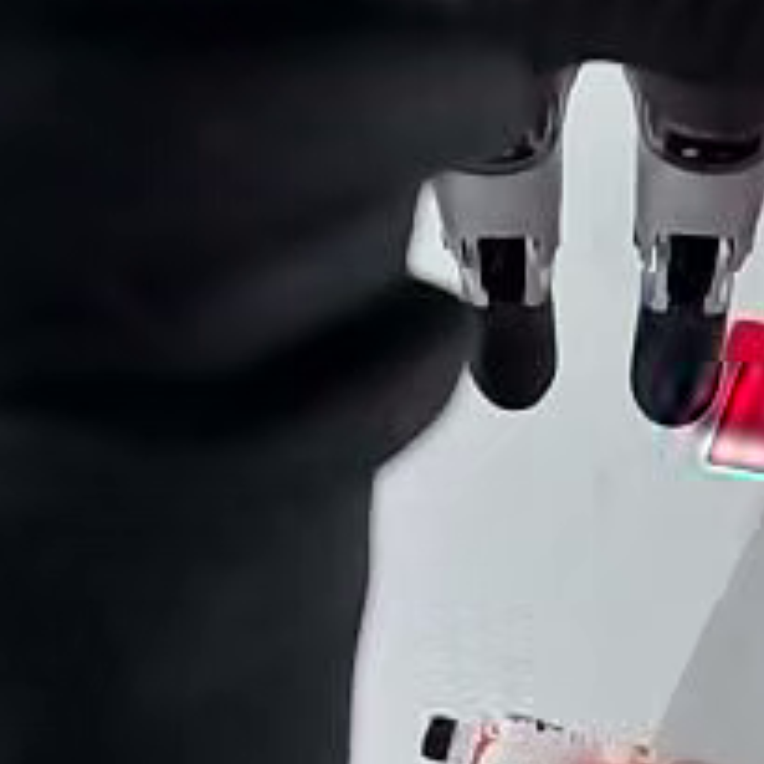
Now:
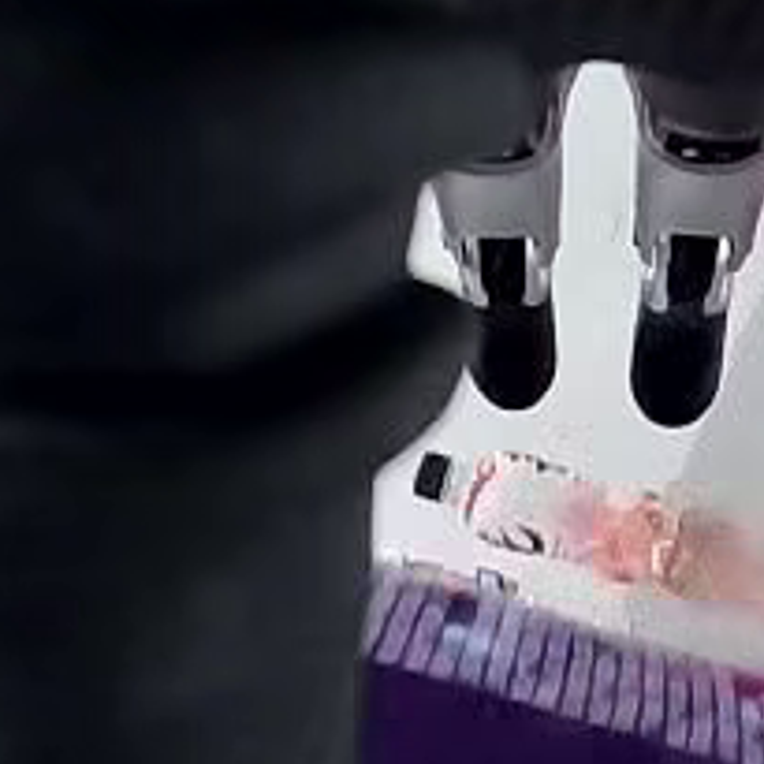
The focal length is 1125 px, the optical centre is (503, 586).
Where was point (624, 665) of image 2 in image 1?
out of view
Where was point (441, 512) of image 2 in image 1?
out of view
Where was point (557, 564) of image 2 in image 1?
out of view
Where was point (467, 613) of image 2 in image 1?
out of view
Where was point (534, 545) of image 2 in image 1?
out of view
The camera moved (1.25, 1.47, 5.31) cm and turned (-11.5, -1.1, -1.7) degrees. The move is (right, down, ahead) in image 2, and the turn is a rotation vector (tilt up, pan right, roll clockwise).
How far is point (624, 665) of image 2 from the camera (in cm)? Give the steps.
In image 1: out of view, so can't triangulate
Depth by eye ≈ 11.4 cm
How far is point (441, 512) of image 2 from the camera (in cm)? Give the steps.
In image 1: out of view, so can't triangulate
Depth by eye ≈ 64.4 cm
